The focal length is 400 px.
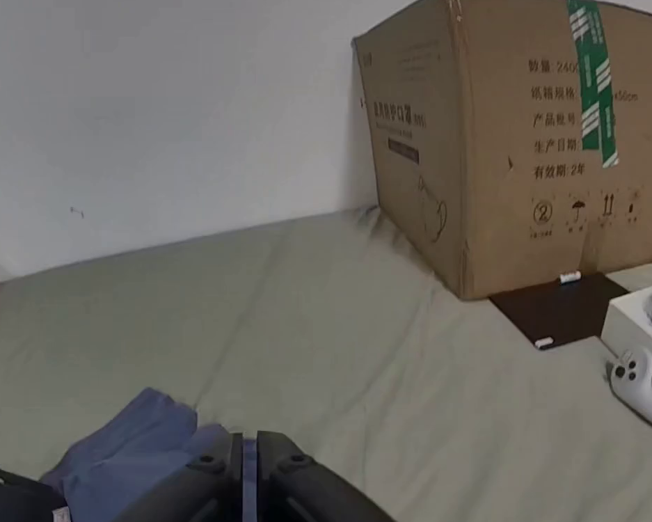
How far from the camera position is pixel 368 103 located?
1.050 m

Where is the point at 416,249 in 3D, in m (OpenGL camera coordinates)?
(0.202, 0.026, -0.870)

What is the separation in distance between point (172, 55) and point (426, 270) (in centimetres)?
86.1

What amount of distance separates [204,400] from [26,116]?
106.0 centimetres

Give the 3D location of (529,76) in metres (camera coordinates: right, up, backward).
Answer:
(0.317, 0.271, -0.514)

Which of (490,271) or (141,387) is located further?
(490,271)

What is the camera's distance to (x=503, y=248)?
62.2 cm

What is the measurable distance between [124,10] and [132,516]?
1209 millimetres

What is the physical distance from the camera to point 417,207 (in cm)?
82.5

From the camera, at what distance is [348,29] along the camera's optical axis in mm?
992

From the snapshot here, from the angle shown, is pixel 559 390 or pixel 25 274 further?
pixel 25 274

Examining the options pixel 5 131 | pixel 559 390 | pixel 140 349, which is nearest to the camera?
pixel 559 390

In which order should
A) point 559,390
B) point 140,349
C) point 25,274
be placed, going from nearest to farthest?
point 559,390 < point 140,349 < point 25,274

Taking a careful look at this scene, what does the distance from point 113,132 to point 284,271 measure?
67.2 centimetres

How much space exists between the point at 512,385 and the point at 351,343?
0.777 ft

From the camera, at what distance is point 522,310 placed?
60.0 centimetres

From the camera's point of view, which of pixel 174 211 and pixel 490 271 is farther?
pixel 174 211

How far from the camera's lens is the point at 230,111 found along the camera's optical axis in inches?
40.57

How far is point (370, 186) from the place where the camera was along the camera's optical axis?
1178mm

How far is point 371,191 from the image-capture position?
1.184 m

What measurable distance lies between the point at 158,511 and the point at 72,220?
126.9 centimetres

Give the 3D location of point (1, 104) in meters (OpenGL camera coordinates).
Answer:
(-0.975, 0.510, -0.872)

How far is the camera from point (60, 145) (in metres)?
0.968
